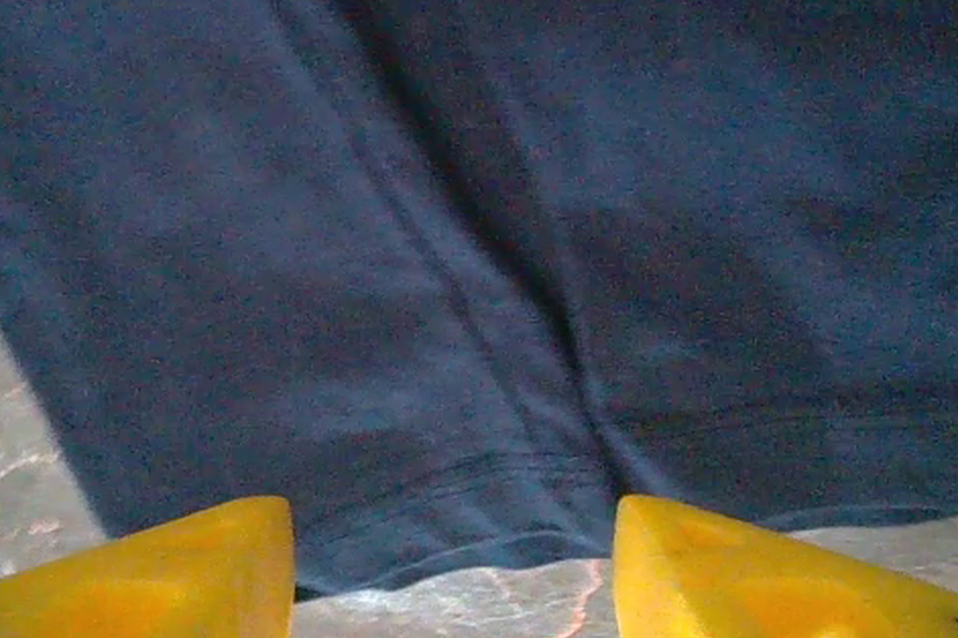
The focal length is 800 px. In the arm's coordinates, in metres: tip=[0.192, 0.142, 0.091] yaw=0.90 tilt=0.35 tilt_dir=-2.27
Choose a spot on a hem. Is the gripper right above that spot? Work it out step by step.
Hem: pixel (454, 515)
Spot straight below the gripper: (587, 253)
Offset right in the picture ≈ -0.027 m
Offset up in the picture ≈ -0.077 m
Picture right, in the arm's axes = (cos(yaw), sin(yaw)) = (cos(0.90), sin(0.90)) = (0.622, 0.783)
Picture up, in the arm's axes = (-sin(yaw), cos(yaw)) = (-0.783, 0.622)
Move = offset right × picture right + offset up × picture up = -0.027 × (0.622, 0.783) + (-0.077) × (-0.783, 0.622) = (0.043, -0.069) m
New position = tip + move = (0.192, 0.142) + (0.043, -0.069) = (0.235, 0.073) m
Distance to move = √(0.043² + (-0.069)²) = 0.081 m
Lined up (within 0.02 m)? 0.081 ≥ 0.02, so no
